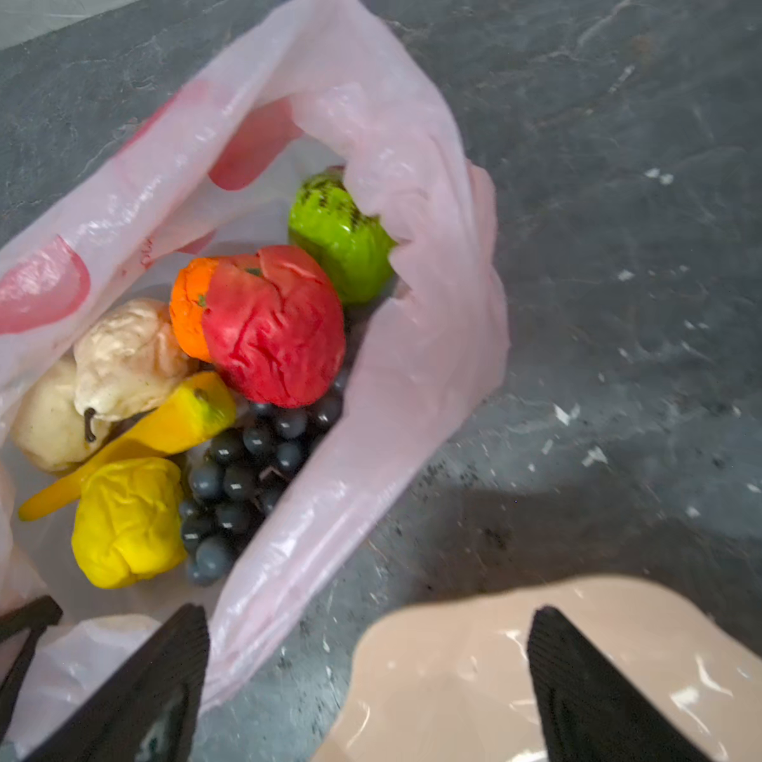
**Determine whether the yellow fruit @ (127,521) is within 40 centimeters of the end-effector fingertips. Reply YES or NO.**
YES

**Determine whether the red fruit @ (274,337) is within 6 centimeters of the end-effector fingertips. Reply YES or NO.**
NO

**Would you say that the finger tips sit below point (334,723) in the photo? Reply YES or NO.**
NO

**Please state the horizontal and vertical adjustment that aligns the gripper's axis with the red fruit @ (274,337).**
left: 3.8 centimeters, then up: 2.2 centimeters

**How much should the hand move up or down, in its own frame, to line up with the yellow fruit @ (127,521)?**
down: 8.7 centimeters

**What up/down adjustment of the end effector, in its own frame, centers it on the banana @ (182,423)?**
down: 4.6 centimeters

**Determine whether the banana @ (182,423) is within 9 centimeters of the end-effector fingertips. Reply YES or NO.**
NO

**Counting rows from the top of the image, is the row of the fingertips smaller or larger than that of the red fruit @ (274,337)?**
larger

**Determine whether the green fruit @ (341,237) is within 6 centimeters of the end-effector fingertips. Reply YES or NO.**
NO

